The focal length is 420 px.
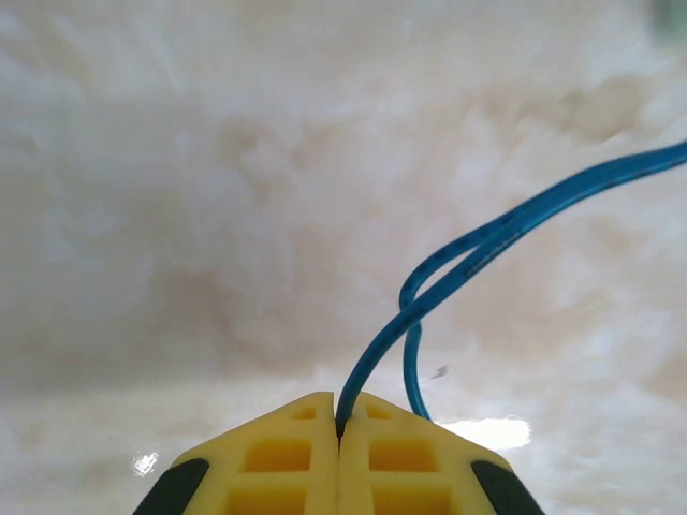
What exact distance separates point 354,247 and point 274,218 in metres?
0.03

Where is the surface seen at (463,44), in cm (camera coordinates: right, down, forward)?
(4.8, -8.2, 15.8)

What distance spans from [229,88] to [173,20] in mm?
28

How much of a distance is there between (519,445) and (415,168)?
114mm

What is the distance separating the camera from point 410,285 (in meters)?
0.15

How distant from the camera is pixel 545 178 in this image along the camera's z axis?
0.17 m

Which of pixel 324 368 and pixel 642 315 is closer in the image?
pixel 324 368

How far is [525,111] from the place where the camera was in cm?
16.3

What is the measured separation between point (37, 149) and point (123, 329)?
63mm

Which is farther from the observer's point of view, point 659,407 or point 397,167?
point 659,407

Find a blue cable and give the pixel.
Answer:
[486, 244]

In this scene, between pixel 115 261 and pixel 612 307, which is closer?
pixel 115 261

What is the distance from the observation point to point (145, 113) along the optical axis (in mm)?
138

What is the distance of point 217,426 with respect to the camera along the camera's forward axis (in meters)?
0.14

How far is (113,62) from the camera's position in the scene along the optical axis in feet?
0.45

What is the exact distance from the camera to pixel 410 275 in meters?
0.15

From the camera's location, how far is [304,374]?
5.80 inches

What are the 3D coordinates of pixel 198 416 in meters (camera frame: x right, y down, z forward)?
(-0.046, 0.052, 0.141)
